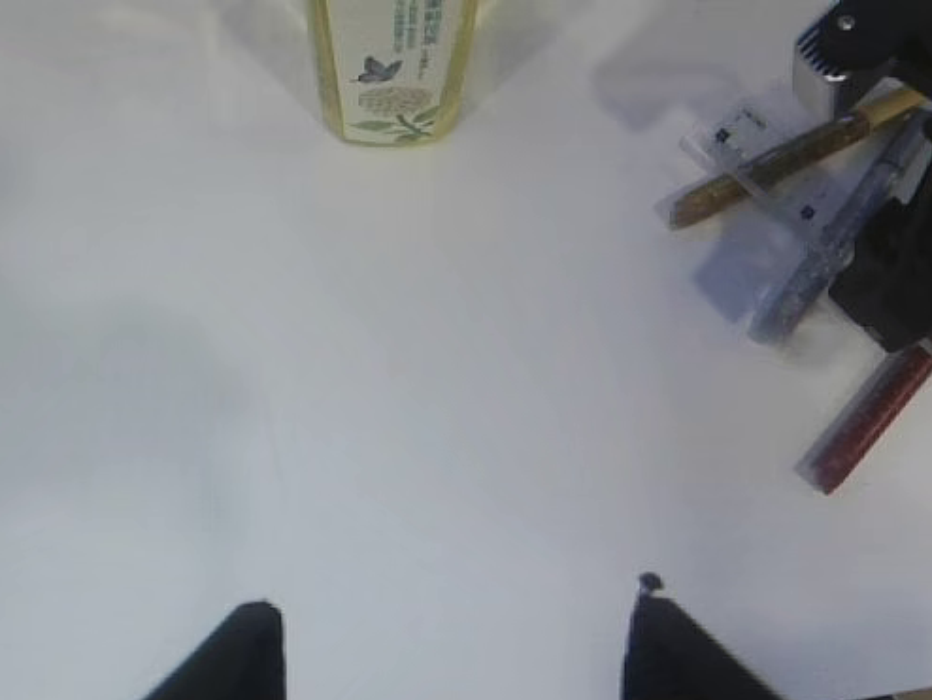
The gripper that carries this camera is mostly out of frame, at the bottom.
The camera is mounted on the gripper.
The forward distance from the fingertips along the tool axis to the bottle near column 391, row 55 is 0.249 m.
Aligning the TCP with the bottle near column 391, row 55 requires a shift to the left.
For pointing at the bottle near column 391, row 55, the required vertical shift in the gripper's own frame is up.
